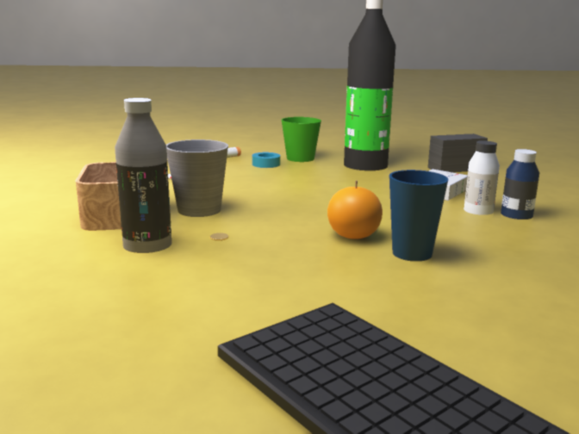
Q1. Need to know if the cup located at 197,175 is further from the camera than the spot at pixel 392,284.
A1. yes

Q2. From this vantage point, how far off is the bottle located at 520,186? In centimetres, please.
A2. Relative to the camera, the bottle located at 520,186 sits at a depth of 84.9 cm.

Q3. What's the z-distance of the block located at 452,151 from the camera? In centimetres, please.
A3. Looking through the camera, the block located at 452,151 is about 111.3 cm away.

